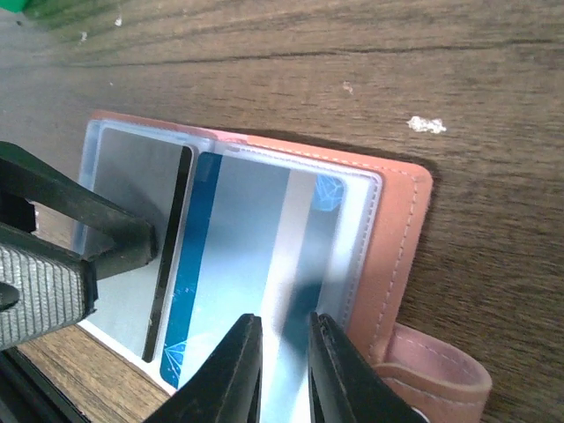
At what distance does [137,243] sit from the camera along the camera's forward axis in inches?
4.95

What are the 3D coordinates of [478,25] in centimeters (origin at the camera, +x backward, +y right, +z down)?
(-8.3, 4.8, -4.5)

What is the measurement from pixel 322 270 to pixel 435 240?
30 millimetres

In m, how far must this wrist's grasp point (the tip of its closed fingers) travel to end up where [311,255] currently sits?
0.02

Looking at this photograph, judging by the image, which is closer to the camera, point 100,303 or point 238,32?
point 238,32

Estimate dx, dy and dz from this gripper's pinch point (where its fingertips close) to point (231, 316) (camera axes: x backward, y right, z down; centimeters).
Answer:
(-1.6, -1.7, 0.0)

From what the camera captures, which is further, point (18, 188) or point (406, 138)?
point (18, 188)

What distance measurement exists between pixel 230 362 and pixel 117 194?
0.10 meters

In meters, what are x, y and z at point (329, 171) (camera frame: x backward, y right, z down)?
(-0.095, 0.014, -0.011)

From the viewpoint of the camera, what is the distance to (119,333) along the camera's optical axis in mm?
144

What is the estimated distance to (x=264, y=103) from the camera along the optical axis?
11.8 centimetres

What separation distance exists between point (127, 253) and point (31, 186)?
0.04m

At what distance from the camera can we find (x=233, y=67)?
0.414ft

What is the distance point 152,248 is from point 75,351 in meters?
0.10

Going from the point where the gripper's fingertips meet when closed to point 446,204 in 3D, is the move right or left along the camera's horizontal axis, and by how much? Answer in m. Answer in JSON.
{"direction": "right", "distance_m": 0.040}

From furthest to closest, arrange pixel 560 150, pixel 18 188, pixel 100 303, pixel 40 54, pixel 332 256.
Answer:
pixel 40 54
pixel 100 303
pixel 18 188
pixel 332 256
pixel 560 150

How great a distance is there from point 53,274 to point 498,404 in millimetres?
110

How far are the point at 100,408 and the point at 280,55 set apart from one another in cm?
18.2

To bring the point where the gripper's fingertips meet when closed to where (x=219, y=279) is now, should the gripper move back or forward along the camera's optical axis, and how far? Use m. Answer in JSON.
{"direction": "forward", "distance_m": 0.018}

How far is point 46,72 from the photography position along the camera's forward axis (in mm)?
212

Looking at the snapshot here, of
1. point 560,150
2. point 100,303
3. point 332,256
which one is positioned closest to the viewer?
point 560,150

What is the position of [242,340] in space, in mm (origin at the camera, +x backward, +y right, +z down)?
(-76, -8, 29)

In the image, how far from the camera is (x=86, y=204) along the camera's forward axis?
124 millimetres

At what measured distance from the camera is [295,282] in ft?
0.33

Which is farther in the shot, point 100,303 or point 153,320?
point 100,303

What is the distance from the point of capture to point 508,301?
0.256ft

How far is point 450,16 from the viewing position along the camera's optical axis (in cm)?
8.6
